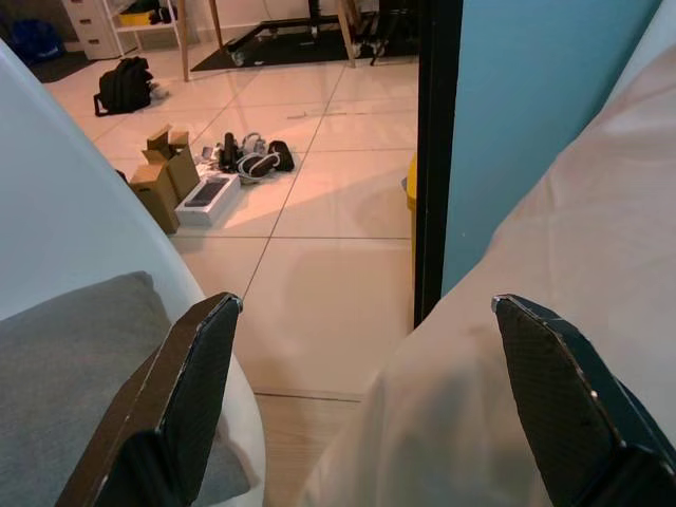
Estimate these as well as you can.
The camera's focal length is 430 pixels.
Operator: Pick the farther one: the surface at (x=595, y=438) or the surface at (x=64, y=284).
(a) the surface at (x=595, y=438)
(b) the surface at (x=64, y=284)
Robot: b
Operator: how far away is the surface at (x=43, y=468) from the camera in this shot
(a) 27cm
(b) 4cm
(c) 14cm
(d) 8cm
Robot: a
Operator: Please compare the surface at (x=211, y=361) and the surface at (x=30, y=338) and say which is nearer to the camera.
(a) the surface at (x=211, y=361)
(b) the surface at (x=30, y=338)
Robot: a
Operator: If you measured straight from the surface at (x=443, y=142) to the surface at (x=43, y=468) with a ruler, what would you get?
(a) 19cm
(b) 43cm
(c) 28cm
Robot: b
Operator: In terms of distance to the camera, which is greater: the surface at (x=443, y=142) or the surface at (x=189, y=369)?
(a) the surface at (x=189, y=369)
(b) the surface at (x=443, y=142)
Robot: b
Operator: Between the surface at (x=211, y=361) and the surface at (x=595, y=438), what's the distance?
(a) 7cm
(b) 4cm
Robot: a
